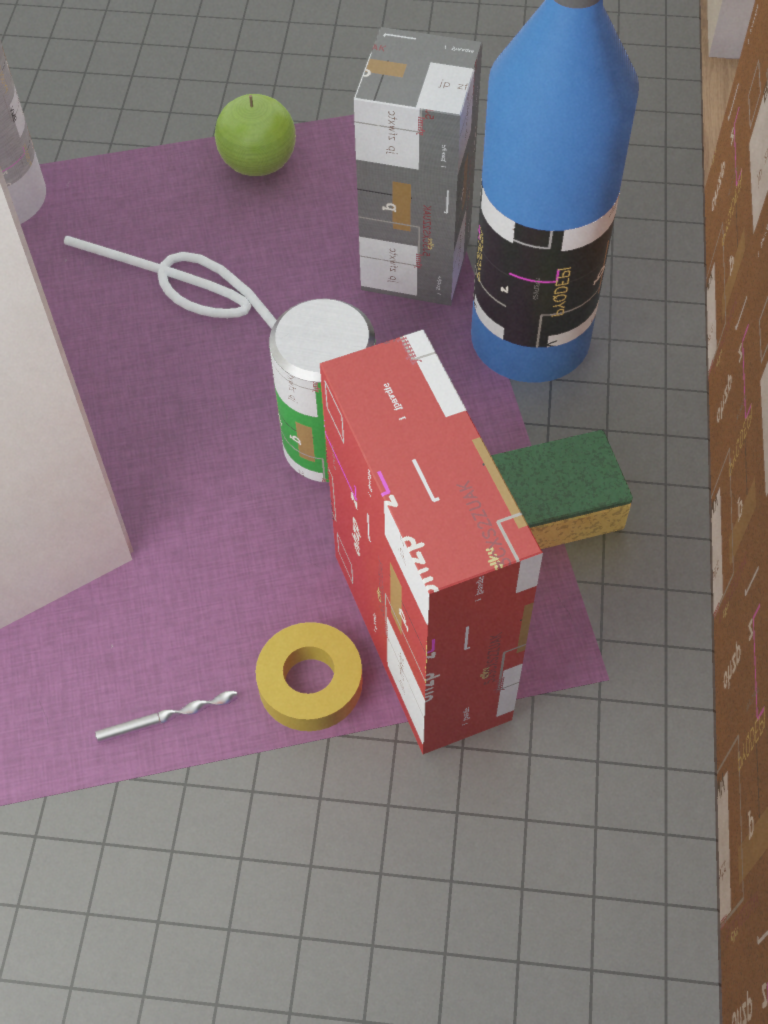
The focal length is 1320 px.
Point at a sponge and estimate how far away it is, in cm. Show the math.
Location: (567, 488)
Edge pixels: (553, 441), (577, 539)
Size in pixels = √((577 - 553)² + (539 - 441)²) = 101 px
Physical size ≈ 6.7 cm
Distance from the camera = focal length × physical size / size in pixels = 1320 × 6.7 / 101 = 87.6 cm
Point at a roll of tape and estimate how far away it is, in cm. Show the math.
Location: (296, 651)
Edge pixels: (309, 622), (309, 730)
Size in pixels = 730 - 622 = 108 px
Physical size ≈ 6.8 cm
Distance from the camera = focal length × physical size / size in pixels = 1320 × 6.8 / 108 = 83.1 cm
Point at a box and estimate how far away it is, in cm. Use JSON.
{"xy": [416, 162], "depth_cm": 87.6}
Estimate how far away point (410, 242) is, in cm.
94.1
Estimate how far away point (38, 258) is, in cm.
101.9
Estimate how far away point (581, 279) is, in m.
0.867
